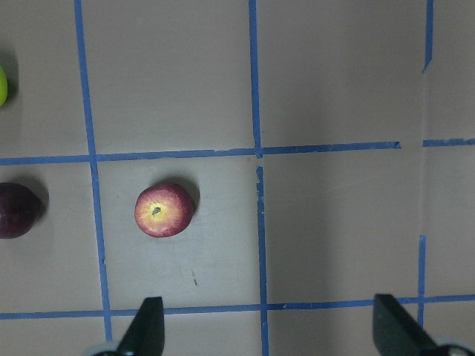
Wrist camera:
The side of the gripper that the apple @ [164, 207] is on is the left.
